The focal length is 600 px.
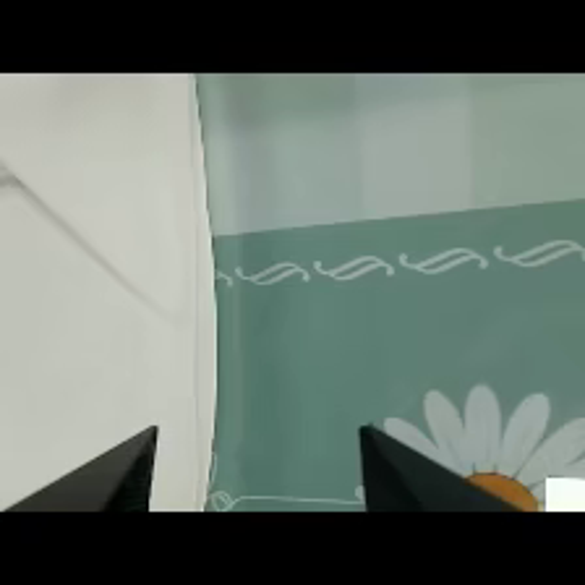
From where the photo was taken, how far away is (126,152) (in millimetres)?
265

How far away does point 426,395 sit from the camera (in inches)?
10.23

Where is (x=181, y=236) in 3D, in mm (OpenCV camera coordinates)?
(-33, -41, 271)

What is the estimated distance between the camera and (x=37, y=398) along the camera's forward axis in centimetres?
33.0

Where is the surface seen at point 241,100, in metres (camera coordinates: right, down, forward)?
(-0.005, -0.091, 0.240)

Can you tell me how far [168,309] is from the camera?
0.29 metres

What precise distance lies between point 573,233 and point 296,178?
0.348 ft

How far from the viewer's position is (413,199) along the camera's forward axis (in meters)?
0.23

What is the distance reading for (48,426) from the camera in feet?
1.10

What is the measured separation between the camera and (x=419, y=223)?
236 mm

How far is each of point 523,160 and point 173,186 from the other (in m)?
0.14

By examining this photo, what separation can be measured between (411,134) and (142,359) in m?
0.16

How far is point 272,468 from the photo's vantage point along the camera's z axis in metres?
0.30

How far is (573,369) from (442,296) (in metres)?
0.06

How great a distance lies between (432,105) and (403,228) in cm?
4.6

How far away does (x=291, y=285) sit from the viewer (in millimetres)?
262

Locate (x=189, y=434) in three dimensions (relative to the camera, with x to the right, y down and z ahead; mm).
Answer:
(-32, 55, 302)

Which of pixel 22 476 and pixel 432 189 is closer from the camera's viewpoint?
pixel 432 189

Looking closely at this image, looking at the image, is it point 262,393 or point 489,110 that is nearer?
point 489,110

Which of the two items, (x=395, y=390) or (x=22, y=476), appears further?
(x=22, y=476)

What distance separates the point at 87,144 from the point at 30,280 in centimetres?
7.9
